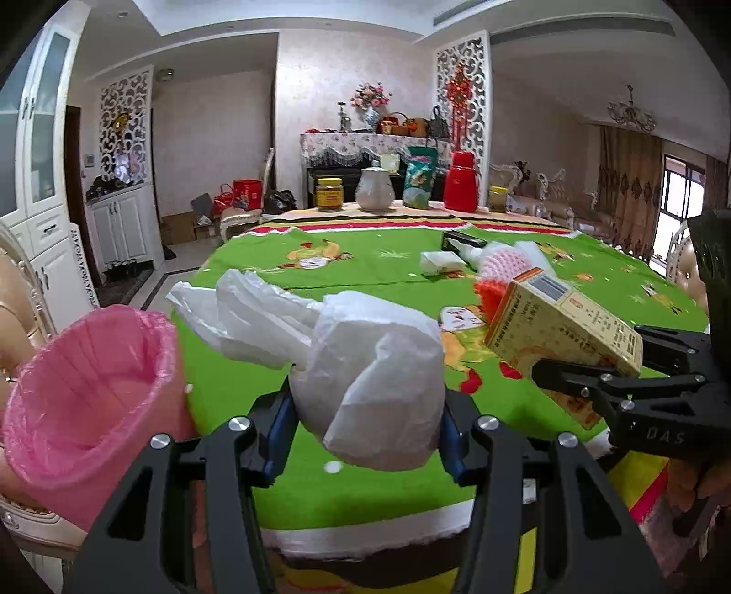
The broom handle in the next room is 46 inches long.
what is distance of the spot at pixel (x=560, y=307) to the camera
Answer in meters.
Answer: It's about 0.130 m away.
closer one? the spot at pixel (x=380, y=182) / the spot at pixel (x=258, y=167)
Answer: The spot at pixel (x=380, y=182), by the look of it.
From the camera, how far is the spot @ (x=366, y=370)? Answer in meters.
Answer: 0.079 m, roughly.
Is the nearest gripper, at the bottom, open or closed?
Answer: Partly open, holding something
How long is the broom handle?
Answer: The broom handle is 46 inches long.
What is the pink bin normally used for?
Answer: It is normally used for holding trash.
How far is the spot at pixel (x=560, y=307) to the spot @ (x=366, y=370)? Answer in meters.
Answer: 0.121 m or so.
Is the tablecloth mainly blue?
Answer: No, it's mainly green.
